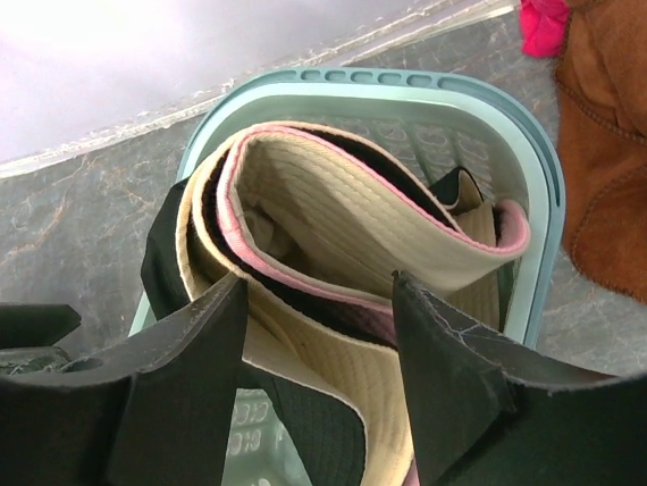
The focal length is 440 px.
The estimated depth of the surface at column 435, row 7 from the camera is 389 mm.
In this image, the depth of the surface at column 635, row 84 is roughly 260 mm.
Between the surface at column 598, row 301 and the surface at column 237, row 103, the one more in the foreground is the surface at column 237, row 103.
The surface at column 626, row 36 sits 253 mm from the camera.
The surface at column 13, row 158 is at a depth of 623 mm.
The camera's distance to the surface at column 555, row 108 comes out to 338 mm.
